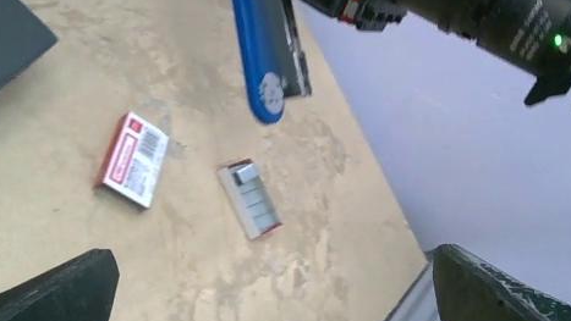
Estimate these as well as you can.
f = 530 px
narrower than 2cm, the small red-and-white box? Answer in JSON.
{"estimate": false}
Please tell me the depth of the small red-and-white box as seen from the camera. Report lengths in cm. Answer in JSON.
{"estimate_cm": 37.3}
